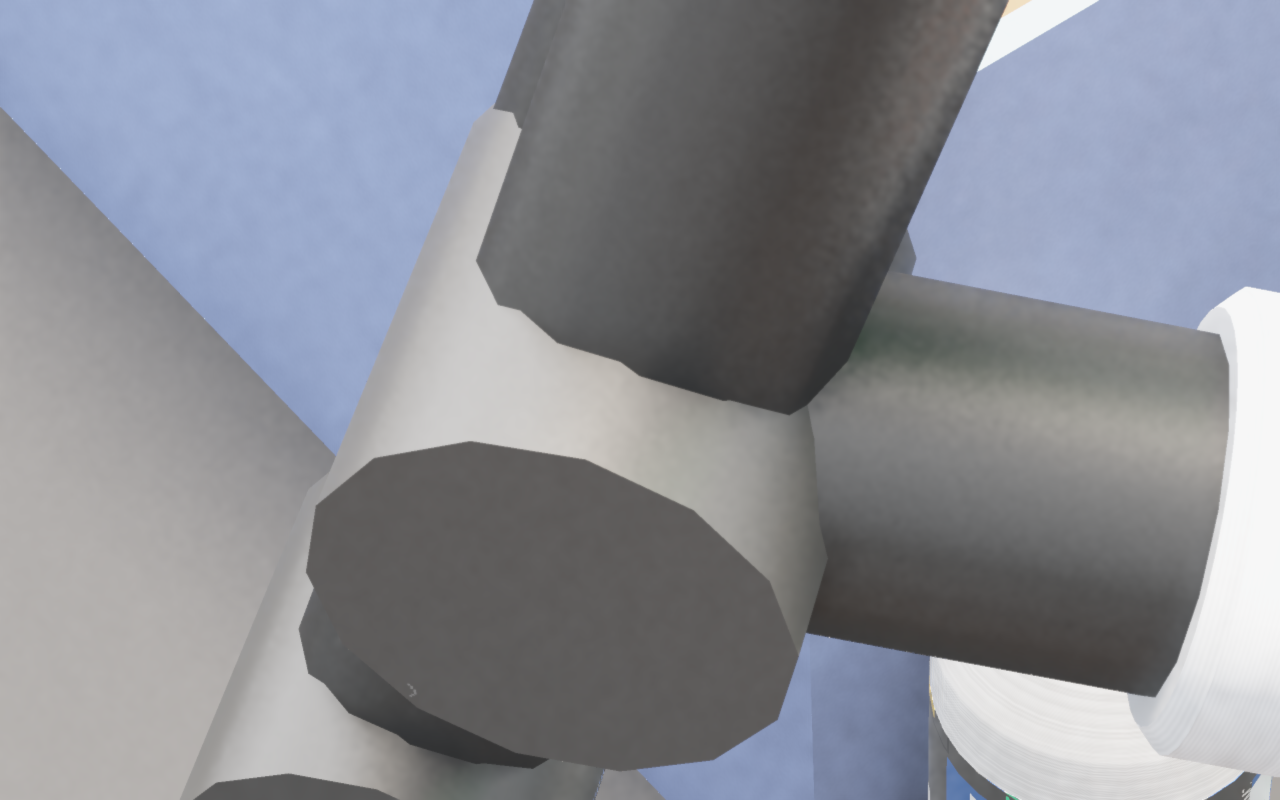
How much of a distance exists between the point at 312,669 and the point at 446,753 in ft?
0.081

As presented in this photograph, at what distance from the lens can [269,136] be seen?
0.784 metres

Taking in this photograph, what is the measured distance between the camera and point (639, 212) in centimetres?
41.9

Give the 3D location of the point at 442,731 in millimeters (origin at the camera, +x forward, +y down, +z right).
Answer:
(550, 48, -28)

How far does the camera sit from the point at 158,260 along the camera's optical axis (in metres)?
0.890

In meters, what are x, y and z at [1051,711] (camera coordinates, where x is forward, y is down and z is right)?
(0.644, 0.053, 0.069)

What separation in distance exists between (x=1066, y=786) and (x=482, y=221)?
0.767 feet

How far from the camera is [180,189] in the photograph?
0.850m

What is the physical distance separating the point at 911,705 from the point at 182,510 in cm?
20.0

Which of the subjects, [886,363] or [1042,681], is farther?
[1042,681]

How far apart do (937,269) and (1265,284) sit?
99mm

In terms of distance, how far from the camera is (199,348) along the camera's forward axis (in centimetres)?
87.7

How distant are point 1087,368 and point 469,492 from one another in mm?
76

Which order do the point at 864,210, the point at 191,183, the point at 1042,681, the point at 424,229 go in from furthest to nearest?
the point at 191,183
the point at 424,229
the point at 1042,681
the point at 864,210

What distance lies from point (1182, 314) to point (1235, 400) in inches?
9.81

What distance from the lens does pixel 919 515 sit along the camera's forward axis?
17.55 inches

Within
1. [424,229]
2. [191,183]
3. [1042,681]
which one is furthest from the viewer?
[191,183]

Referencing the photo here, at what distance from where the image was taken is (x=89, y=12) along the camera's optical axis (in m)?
0.841

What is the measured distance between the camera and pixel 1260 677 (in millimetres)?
446

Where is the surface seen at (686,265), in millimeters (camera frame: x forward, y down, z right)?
(420, -15, 5)

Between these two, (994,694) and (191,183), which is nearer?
(994,694)

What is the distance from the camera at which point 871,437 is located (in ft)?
1.459
